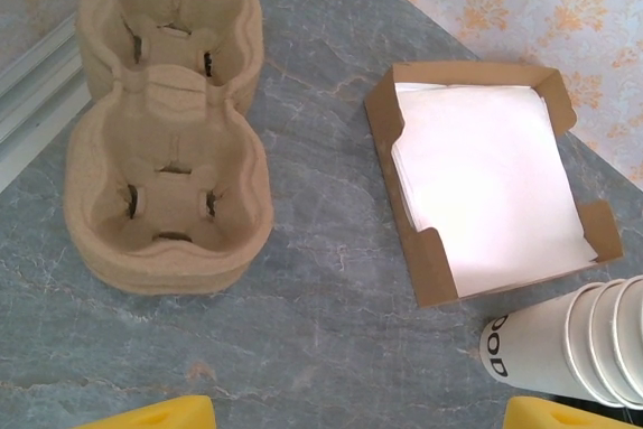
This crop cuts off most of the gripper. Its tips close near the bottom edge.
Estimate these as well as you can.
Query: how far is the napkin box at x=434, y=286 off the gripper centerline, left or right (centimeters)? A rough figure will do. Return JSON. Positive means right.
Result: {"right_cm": 6}
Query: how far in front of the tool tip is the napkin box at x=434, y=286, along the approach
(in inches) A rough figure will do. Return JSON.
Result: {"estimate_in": 10}
